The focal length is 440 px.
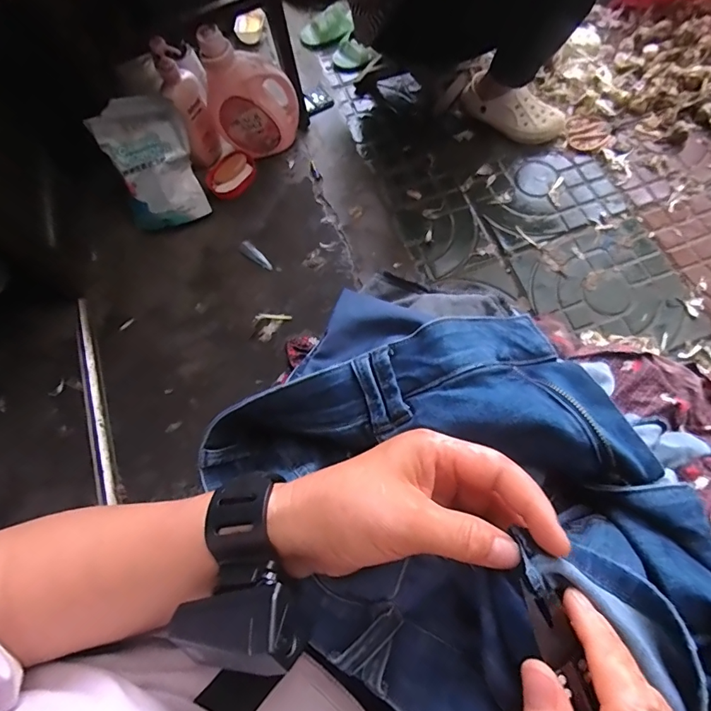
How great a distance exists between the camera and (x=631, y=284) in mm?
910

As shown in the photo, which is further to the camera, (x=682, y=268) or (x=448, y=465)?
(x=682, y=268)

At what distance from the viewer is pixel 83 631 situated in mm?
254

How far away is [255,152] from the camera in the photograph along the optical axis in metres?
0.98

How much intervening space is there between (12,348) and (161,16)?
0.68 m

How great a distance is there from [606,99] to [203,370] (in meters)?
1.10

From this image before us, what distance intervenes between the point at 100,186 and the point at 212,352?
0.43 meters

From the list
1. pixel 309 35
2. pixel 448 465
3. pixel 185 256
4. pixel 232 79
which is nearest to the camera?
pixel 448 465

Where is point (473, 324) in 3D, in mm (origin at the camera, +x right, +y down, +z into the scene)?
(88, -23, 329)

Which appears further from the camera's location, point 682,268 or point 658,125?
point 658,125

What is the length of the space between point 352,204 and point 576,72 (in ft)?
2.12

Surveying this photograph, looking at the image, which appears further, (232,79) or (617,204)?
(617,204)

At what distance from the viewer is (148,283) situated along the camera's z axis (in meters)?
0.92

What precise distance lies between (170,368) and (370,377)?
672 mm

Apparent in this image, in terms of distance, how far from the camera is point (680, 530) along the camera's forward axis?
0.28 m

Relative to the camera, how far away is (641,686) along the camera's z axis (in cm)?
17.3

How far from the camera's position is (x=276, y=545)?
0.23 metres

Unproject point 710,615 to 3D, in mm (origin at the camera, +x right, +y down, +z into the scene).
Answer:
(201, 148, 251)

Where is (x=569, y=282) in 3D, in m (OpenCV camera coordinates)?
(0.446, -0.152, 0.922)

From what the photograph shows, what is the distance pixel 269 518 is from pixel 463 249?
0.84 meters

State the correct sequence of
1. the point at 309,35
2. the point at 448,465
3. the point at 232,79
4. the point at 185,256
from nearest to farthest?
the point at 448,465, the point at 232,79, the point at 185,256, the point at 309,35

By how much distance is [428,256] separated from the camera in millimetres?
955

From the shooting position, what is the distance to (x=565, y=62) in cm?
107.3
